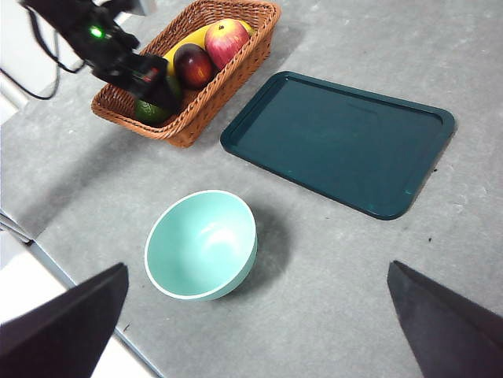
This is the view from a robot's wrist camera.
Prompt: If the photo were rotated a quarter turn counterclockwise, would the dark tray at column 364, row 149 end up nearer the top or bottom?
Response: top

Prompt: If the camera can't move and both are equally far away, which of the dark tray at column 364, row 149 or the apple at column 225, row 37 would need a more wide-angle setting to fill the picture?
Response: the dark tray

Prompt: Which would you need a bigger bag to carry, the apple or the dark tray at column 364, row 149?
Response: the dark tray

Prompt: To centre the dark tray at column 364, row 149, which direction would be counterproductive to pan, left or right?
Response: left

